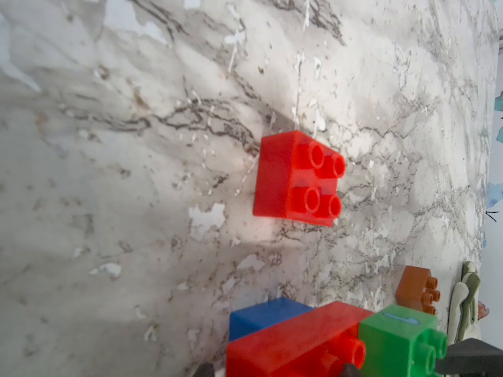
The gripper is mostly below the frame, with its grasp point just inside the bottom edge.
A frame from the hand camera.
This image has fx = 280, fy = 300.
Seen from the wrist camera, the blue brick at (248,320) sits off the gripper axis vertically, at 0.5 inches up.
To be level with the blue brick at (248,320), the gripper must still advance 0.4 inches.
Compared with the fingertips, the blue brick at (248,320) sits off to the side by 0.3 inches to the left.
